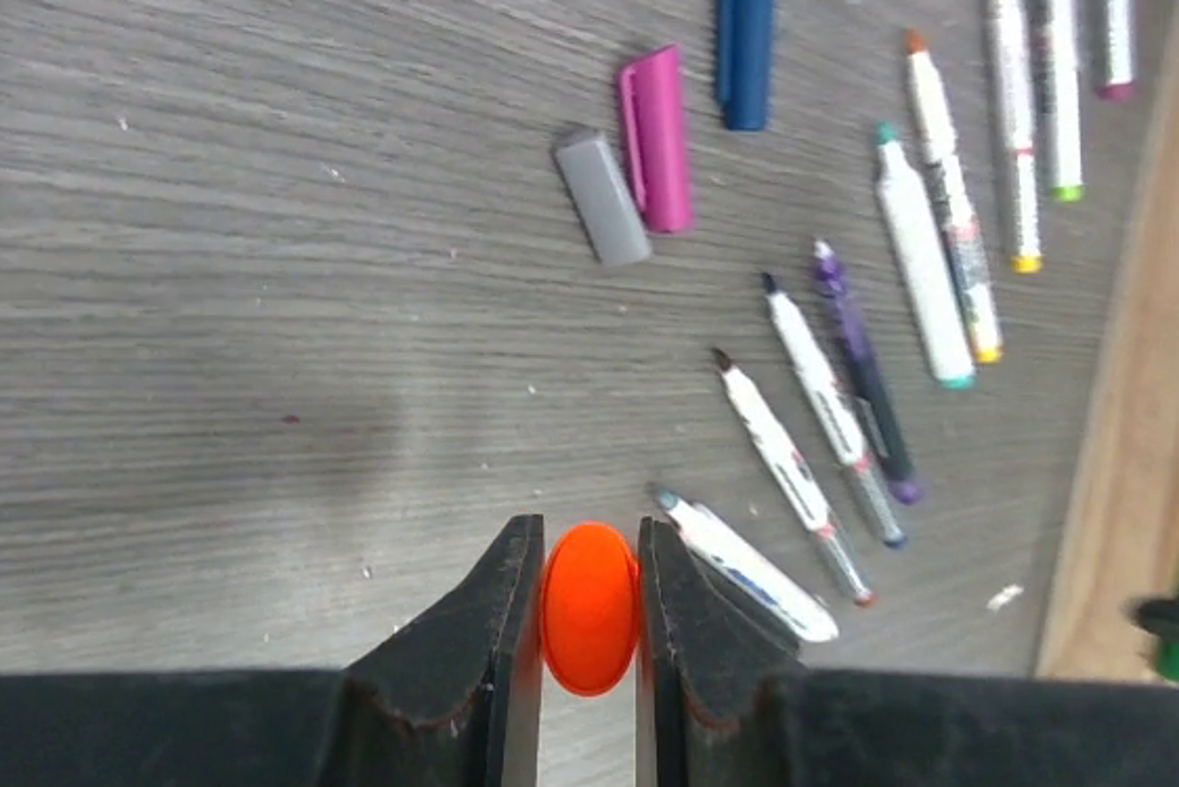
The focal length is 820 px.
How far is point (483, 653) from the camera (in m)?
0.09
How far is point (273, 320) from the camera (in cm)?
15.3
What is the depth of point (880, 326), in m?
0.28
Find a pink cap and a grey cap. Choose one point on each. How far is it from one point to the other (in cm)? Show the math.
Pink cap: pixel (651, 82), depth ≈ 18.6 cm
Grey cap: pixel (586, 162), depth ≈ 18.0 cm
Difference in the image plane ≈ 2.5 cm
Depth difference = 18.6 − 18.0 = 0.6 cm
Distance = √(difference in the image plane² + depth difference²) = √(2.5² + 0.6²) = 2.6 cm
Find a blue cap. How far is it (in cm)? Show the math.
Position in the image: (745, 19)
Edge pixels: (719, 40), (771, 41)
Size in pixels = √((771 − 719)² + (41 − 40)²) = 52 px
Physical size ≈ 1.3 cm
Distance from the camera = focal length × physical size / size in pixels = 820 × 1.3 / 52 = 20.5 cm
